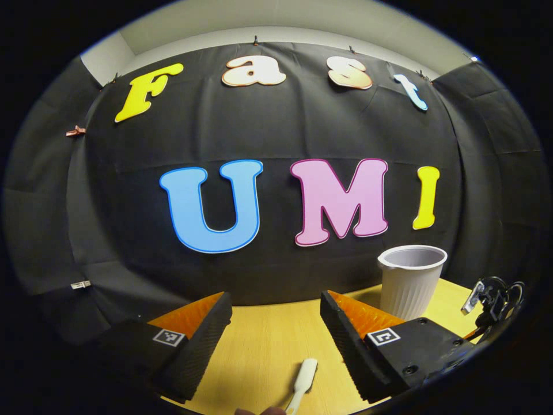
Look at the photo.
Question: distance camera pixel (205, 106)
Answer: 451 millimeters

Question: the camera and pixel (117, 163) more than 200 millimeters apart? (Y/N)
Answer: Y

Question: Estimate the camera's range to pixel (423, 150).
Answer: 499 millimeters

